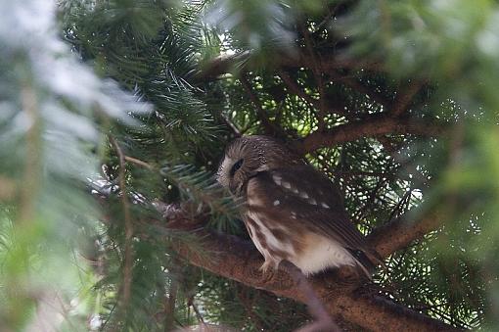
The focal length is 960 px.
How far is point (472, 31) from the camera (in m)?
0.499
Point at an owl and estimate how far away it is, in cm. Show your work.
Position in the image: (293, 210)
Endpoints: (228, 145), (369, 276)
Span in pixels = √((369 - 228)² + (276 - 145)²) = 192 px
True span ≈ 19.3 cm
Distance = focal length · true span / span in pixels = 960 · 19.3 / 192 = 96.5 cm
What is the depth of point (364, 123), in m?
0.877
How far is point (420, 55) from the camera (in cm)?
51.5
